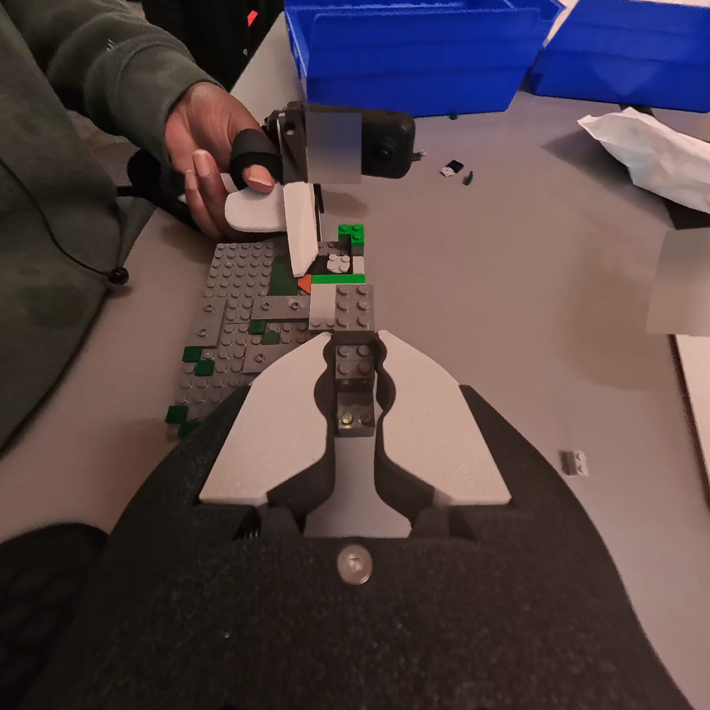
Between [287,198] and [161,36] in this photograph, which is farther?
[161,36]

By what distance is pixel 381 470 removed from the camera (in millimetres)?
73

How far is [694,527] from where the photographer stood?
0.200 meters

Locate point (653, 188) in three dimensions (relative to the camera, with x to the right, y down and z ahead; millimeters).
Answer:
(346, -193, 345)

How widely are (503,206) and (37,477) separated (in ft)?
1.542

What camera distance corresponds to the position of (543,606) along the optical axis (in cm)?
4.5

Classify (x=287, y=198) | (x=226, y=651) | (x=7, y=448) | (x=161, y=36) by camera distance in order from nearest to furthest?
(x=226, y=651), (x=287, y=198), (x=7, y=448), (x=161, y=36)

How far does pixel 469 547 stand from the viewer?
2.04 inches

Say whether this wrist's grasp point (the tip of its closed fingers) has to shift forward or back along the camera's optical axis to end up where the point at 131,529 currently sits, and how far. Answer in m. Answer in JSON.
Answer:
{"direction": "back", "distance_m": 0.086}

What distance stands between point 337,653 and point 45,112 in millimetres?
336

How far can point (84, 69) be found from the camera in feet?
0.755

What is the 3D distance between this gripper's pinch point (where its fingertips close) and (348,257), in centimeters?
6.2

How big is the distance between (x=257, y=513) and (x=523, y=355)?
25.2 cm

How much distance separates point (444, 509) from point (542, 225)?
364mm

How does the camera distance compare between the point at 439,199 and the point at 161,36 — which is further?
the point at 439,199

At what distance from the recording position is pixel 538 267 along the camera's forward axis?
0.297 metres

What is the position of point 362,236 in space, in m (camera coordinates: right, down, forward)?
(0.004, -0.071, 0.178)

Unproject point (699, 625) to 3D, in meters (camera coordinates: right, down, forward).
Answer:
(0.205, 0.161, 0.177)

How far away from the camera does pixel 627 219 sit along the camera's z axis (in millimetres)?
335

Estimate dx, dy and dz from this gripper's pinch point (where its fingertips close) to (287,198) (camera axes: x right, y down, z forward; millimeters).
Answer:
(-40, -85, 33)

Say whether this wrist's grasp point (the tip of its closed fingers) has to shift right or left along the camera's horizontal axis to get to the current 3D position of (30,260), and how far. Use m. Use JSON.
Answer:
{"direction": "left", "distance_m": 0.220}

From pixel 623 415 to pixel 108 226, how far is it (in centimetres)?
46.2

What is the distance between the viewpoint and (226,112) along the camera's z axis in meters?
0.205

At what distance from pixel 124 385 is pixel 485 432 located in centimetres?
25.4

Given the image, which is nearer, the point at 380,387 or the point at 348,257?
the point at 380,387

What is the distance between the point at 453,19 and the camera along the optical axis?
313 millimetres

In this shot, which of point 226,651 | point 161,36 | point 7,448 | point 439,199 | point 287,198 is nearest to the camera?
point 226,651
